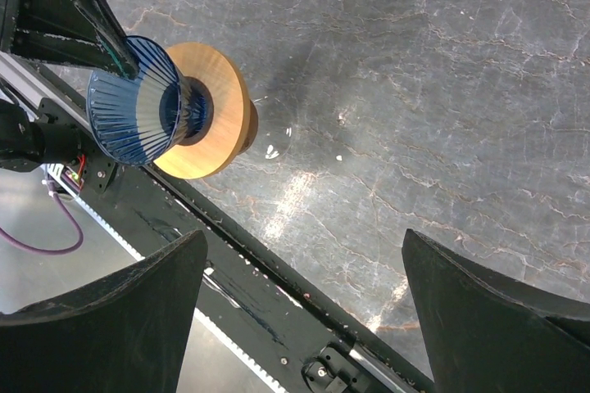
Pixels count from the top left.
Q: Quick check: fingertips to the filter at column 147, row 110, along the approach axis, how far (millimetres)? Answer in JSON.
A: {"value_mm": 177}
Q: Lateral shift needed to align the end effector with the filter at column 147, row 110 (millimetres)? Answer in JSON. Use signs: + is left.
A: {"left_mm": 139}
